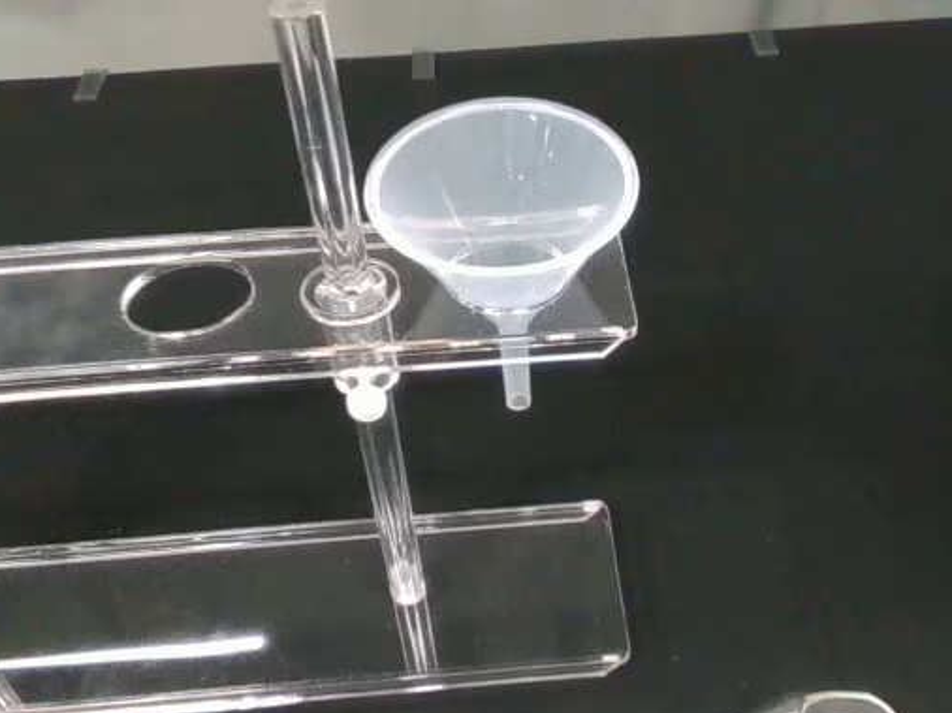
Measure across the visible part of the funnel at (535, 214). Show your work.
Actual size: about 7.7 cm
Endpoints: (442, 285), (625, 147)
Size in pixels = sqrt((625 - 442)^2 + (285 - 147)^2) = 229 px
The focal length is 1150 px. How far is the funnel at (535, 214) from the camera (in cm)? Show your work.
Distance from the camera = focal length * actual size / size in pixels = 1150 * 7.7 / 229 = 38.7 cm
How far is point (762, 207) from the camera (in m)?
0.76
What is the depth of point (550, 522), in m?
0.57
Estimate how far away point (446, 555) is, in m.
0.56
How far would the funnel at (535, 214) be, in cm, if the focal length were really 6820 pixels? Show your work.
Distance from the camera = focal length * actual size / size in pixels = 6820 * 7.7 / 229 = 229.3 cm
